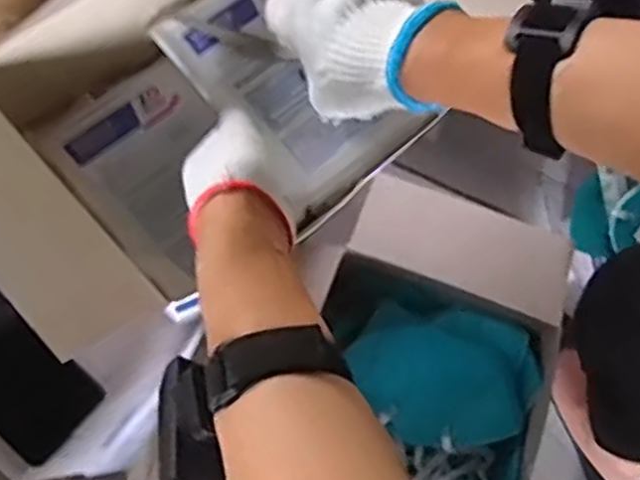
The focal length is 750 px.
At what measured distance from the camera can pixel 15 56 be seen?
50.4cm

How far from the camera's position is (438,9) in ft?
1.358

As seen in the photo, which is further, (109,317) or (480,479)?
(480,479)

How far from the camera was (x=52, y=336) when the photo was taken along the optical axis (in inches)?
16.51

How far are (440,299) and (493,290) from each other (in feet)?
0.228

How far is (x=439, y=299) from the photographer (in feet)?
2.276

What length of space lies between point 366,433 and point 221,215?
13.9cm

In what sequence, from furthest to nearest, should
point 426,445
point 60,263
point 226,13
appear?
point 426,445, point 226,13, point 60,263

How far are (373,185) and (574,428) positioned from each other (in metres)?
0.444

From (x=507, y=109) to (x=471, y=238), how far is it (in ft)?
0.918

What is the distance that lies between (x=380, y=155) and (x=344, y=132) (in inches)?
1.21

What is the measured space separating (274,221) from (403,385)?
300mm

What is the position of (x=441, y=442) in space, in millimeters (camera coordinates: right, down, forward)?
(104, 172, 645)

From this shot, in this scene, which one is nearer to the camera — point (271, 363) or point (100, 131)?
point (271, 363)

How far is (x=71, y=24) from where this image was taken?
0.523m

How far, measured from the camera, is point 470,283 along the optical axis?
2.089 ft

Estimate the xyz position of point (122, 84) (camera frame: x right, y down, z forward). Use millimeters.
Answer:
(-155, -122, 599)

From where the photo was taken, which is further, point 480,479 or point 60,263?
point 480,479

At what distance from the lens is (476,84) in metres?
0.377

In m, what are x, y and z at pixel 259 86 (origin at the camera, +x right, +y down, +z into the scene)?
(-0.044, -0.112, 0.552)

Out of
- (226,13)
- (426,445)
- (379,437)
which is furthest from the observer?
(426,445)

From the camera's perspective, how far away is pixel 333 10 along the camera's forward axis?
1.437 feet

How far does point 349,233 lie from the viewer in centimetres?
66.1
